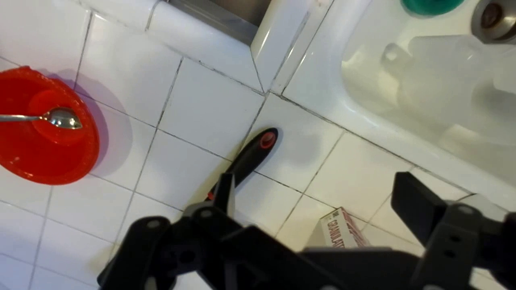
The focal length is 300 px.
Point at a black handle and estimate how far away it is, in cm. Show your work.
Pixel: (253, 154)
Edges: (244, 146), (260, 162)
Apparent size = √((260 - 244)² + (162 - 146)²) = 23 px
Actual size ≈ 3.0 cm
Distance from the camera = focal length · actual size / apparent size = 300 · 3.0 / 23 = 39.1 cm
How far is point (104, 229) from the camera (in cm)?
47.5
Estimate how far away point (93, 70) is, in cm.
36.8
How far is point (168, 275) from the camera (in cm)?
11.1
